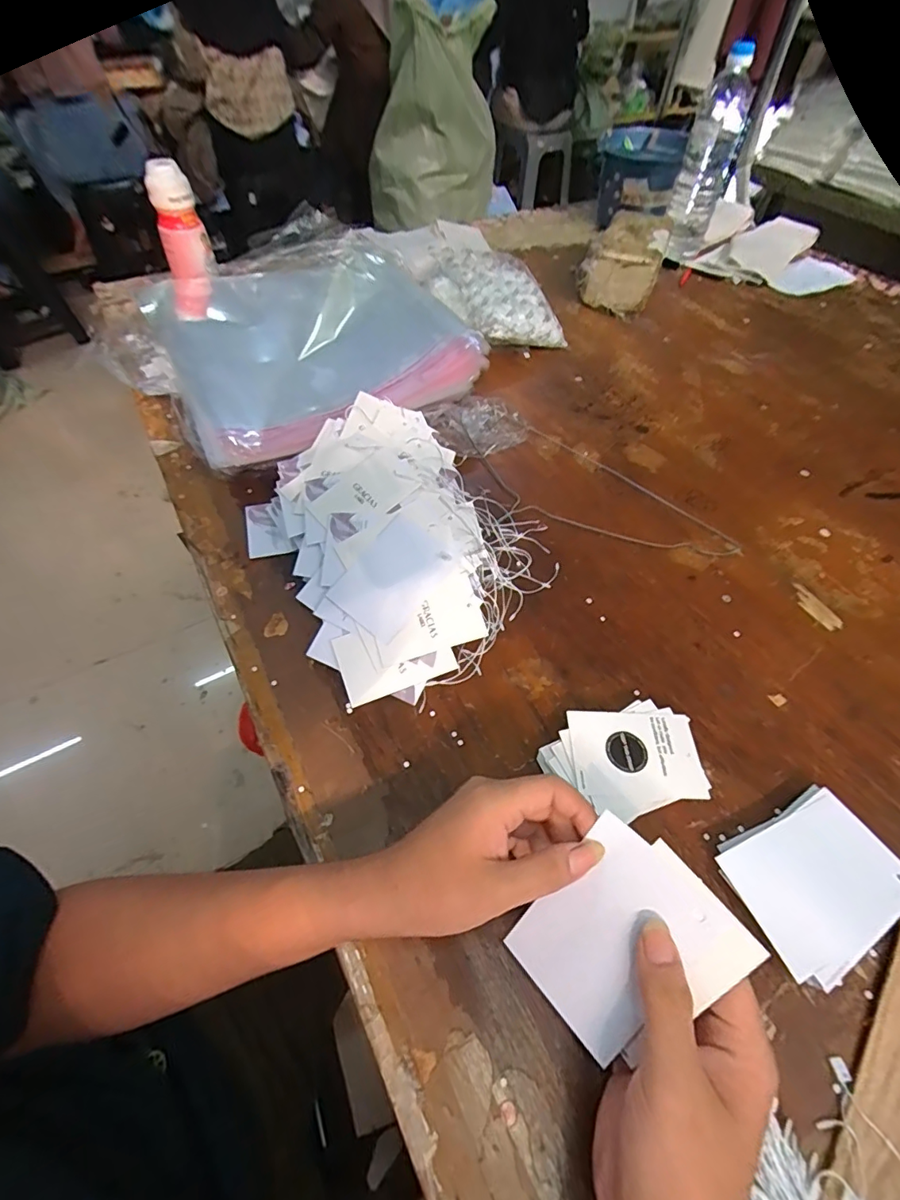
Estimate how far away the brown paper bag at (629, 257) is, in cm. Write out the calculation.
Opposite edges: (637, 211), (608, 313)
Real size ≈ 17.6 cm
Apparent size = √((637 − 608)² + (313 − 211)²) = 106 px
Focal length ≈ 500 px
Distance = focal length × real size / apparent size = 500 × 17.6 / 106 = 83.0 cm
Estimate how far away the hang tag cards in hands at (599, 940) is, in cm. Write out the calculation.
Opposite edges: (598, 817), (745, 979)
Real size ≈ 11.2 cm
Apparent size = √((745 − 598)² + (979 − 817)²) = 219 px
Distance = focal length × real size / apparent size = 500 × 11.2 / 219 = 25.6 cm
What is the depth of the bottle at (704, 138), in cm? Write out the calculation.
Opposite edges: (749, 39), (672, 261)
Real size ≈ 38.1 cm
Apparent size = √((749 − 672)² + (261 − 39)²) = 235 px
Distance = focal length × real size / apparent size = 500 × 38.1 / 235 = 81.1 cm
